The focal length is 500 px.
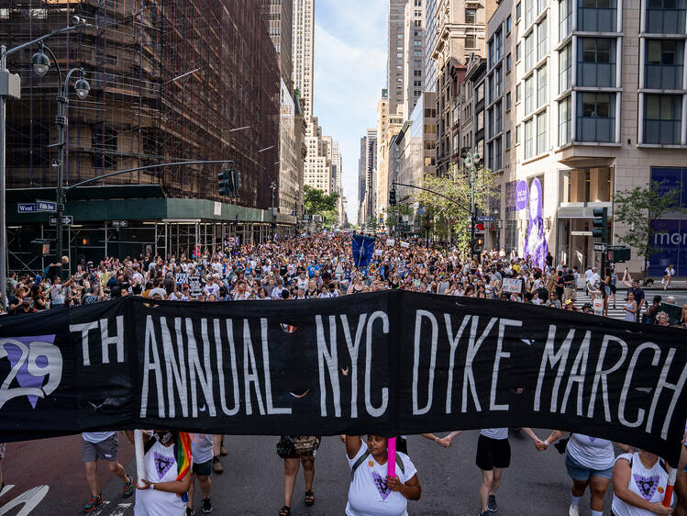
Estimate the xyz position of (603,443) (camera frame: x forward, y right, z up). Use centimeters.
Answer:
(527, 275, -197)

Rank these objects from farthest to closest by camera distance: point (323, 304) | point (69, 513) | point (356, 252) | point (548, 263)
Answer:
point (548, 263)
point (356, 252)
point (69, 513)
point (323, 304)

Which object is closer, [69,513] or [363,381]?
[363,381]

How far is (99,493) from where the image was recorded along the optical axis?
610cm

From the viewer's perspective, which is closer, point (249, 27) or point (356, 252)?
point (356, 252)

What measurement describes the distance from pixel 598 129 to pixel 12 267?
39.9 m

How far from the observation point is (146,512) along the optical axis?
175 inches

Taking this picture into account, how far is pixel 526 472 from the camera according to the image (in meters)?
7.10

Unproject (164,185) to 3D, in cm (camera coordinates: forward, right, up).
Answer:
(3642, -1307, 533)

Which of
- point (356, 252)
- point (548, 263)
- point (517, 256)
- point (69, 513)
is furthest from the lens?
point (517, 256)

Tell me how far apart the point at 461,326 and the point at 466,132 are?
64.4 metres

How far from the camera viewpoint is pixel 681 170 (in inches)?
1330

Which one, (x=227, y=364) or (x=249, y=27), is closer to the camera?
(x=227, y=364)

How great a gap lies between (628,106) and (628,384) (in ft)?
118

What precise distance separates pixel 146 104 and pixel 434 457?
34014 mm

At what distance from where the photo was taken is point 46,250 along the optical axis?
59.6 ft

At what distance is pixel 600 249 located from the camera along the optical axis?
18.0 m

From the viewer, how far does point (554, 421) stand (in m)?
4.19

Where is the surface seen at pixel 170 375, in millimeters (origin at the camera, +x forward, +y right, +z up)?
(4244, -1476, -996)

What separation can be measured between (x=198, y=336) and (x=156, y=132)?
34988mm

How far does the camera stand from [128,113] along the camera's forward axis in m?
34.2

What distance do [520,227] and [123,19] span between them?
34488 mm

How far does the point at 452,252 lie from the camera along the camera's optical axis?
43522 millimetres
